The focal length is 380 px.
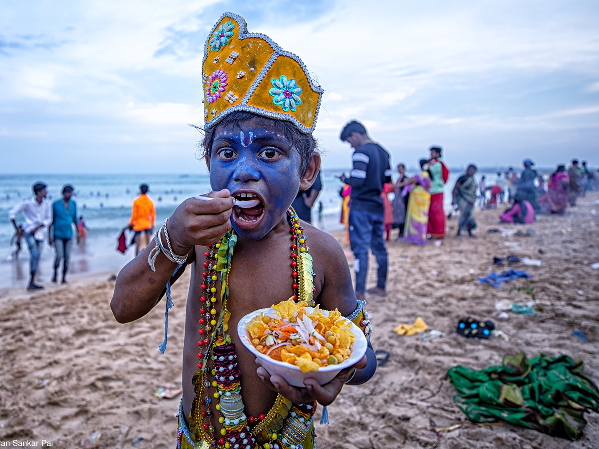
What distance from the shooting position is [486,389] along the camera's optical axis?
361 cm

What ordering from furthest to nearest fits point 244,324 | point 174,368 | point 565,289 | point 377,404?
point 565,289 → point 174,368 → point 377,404 → point 244,324

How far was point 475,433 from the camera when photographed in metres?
3.21

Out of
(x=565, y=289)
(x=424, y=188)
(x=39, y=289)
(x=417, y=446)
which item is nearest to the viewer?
(x=417, y=446)

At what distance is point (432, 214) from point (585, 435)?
936 centimetres

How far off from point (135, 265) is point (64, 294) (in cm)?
763

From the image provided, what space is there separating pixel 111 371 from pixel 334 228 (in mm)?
14589

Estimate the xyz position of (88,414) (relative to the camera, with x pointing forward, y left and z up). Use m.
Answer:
(3.73, 2.05, -1.85)

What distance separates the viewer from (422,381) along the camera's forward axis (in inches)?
160

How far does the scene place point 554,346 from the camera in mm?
4560

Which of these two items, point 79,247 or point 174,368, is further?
point 79,247

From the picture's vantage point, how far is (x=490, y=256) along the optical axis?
31.6ft

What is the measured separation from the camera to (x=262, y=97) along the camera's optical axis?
1590 mm

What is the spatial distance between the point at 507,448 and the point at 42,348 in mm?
5619

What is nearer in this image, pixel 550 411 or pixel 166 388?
pixel 550 411

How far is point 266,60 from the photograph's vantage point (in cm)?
161

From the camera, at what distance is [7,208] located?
83.6 ft

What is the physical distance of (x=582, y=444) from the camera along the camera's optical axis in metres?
2.99

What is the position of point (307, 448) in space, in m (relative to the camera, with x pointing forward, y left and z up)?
(1.79, -0.04, -1.06)

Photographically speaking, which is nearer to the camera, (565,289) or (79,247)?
(565,289)

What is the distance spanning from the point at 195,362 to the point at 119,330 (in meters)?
4.78

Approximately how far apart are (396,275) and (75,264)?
9664 millimetres

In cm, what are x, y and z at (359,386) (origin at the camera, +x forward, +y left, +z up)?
(414, -66, -177)
